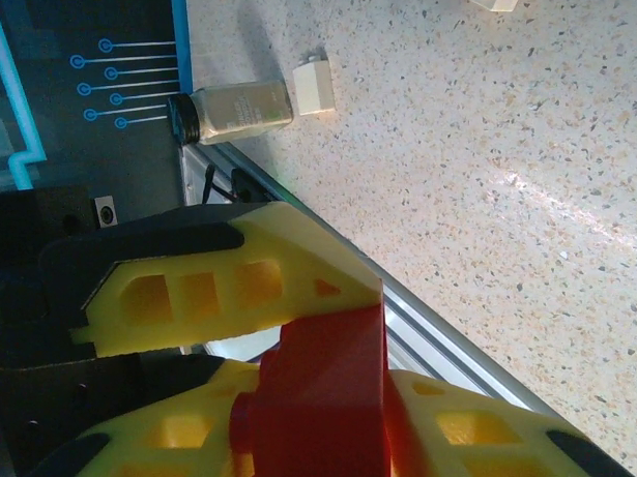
### Measured from the camera, is point (604, 150) farther than the red brick at pixel (327, 395)? True or false?
true

### which of point (367, 457) and point (350, 298) does the camera see from farther away
point (350, 298)

### Can you tell how far point (471, 254) is from the camera?
~267 mm

### Which lies at a shorter distance from the camera: point (209, 71) or point (588, 61)?
point (588, 61)

### How far into the scene is point (495, 304), counting from the camera?
~263 mm

### How far apart are the red brick at pixel (327, 395) and point (495, 304) in real space, point to point?
~231 mm

